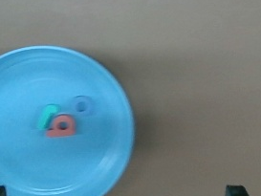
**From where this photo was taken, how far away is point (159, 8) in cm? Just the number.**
43

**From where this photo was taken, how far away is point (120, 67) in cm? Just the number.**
44

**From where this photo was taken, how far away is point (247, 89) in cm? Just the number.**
47

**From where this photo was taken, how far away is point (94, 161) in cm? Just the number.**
45

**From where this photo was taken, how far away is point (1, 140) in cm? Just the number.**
44

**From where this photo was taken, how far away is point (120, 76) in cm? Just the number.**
45

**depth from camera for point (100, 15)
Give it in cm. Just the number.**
43

